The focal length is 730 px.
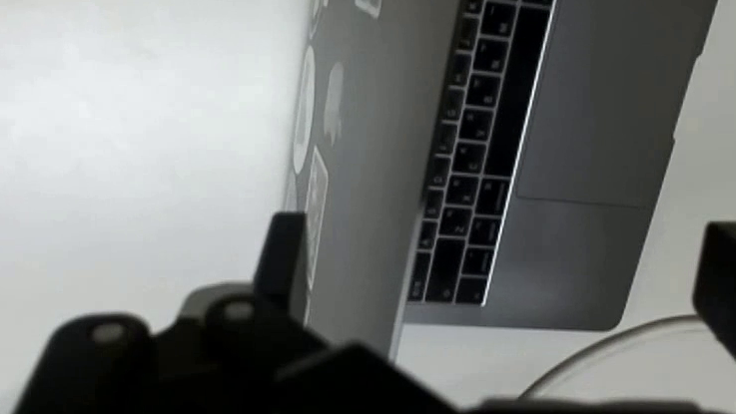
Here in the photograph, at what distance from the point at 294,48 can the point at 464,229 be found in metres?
0.14

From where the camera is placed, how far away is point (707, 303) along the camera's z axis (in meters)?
0.16

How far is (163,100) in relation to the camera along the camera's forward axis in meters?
0.36

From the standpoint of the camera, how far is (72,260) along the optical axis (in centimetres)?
38.7

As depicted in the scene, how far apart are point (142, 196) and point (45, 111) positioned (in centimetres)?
6.3

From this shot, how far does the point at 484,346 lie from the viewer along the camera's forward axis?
46.0cm

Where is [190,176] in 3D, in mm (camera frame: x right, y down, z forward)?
(-93, -16, 381)

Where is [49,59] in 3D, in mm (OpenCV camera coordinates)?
(-151, -70, 345)

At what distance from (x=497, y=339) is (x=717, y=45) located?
215 mm

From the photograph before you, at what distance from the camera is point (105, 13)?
34.2 centimetres

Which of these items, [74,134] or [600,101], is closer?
[74,134]

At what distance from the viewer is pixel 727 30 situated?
404 mm

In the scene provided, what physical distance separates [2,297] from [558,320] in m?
0.32

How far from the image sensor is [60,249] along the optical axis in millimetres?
384

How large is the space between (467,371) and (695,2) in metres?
0.25

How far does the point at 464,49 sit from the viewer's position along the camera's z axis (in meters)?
0.38

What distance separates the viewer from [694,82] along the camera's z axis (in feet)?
1.36

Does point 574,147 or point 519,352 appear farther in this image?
point 519,352

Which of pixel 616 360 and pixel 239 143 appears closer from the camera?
pixel 239 143

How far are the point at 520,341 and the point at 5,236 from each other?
0.30 meters

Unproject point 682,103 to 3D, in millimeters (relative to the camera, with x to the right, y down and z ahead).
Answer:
(180, -60, 415)

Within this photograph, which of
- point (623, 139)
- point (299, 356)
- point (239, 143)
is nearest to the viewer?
point (299, 356)

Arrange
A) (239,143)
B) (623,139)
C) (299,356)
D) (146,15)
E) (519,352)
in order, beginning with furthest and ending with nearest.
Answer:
(519,352) > (623,139) > (239,143) > (146,15) > (299,356)
